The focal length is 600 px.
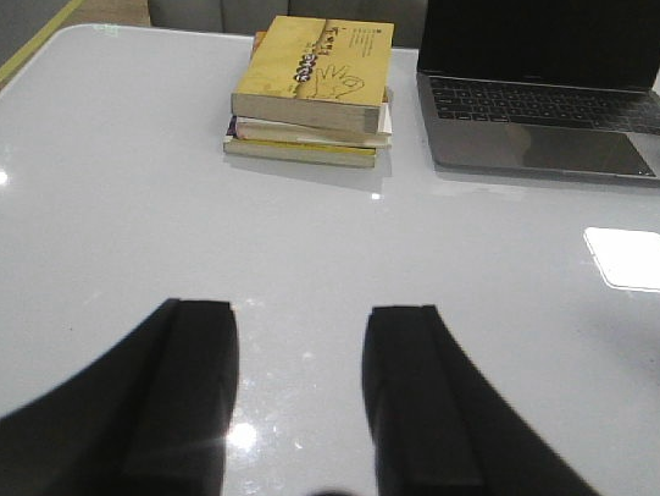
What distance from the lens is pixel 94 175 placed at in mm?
553

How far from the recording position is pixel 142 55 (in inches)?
29.51

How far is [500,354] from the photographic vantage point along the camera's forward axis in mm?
439

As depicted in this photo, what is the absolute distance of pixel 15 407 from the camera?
371mm

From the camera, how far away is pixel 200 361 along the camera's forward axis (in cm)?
9.6

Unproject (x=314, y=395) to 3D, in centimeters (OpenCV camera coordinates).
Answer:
(-1.1, 9.5, 39.9)

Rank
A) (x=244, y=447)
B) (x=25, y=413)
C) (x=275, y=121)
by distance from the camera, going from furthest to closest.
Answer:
(x=275, y=121) → (x=244, y=447) → (x=25, y=413)

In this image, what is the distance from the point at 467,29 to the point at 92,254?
519 mm

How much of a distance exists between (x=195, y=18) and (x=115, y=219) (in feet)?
1.970

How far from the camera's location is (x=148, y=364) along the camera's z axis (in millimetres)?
90

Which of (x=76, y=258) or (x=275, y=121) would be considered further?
(x=275, y=121)

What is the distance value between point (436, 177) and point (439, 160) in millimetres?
20

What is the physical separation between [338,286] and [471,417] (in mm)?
390

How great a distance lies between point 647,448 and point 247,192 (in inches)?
14.29

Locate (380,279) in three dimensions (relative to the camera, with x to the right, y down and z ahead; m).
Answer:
(0.040, 0.025, 0.484)

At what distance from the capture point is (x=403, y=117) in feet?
2.244

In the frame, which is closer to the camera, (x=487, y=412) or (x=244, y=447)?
(x=487, y=412)

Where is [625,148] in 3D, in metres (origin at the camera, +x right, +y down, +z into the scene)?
(0.316, -0.107, 0.653)

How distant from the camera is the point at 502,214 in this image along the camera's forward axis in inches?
22.13

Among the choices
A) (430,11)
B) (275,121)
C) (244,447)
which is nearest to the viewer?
(244,447)

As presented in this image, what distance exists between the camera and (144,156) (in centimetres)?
58.2

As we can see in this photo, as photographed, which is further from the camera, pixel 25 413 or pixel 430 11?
pixel 430 11

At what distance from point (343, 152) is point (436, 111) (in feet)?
0.507
